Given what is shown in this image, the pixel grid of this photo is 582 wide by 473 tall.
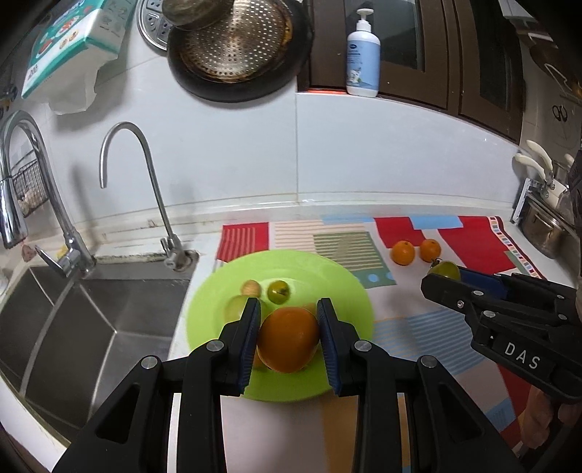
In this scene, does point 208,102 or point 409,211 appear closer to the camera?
point 208,102

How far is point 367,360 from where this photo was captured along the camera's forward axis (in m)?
0.065

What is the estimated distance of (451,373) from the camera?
178mm

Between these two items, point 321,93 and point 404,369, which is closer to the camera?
point 404,369

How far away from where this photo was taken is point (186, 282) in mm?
345

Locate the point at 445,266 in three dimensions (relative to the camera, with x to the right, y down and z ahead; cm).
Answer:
(11.6, 1.4, 13.6)

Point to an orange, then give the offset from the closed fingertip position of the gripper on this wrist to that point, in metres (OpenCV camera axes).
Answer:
[288,340], offset (0.000, 0.007, -0.036)

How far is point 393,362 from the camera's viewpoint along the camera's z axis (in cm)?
6.7

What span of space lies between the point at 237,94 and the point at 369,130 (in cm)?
23.3

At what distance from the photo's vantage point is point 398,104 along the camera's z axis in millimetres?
309

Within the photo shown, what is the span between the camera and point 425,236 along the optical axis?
39.3cm

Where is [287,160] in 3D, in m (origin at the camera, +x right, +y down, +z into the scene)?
(-0.002, -0.152, 0.373)

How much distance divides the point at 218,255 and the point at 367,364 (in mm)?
315

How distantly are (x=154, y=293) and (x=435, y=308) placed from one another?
0.438m

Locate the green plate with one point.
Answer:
(338, 280)

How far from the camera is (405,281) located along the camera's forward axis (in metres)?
0.305

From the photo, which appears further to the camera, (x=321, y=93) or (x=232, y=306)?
(x=321, y=93)

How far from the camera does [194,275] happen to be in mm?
332

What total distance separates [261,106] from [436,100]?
40.3cm
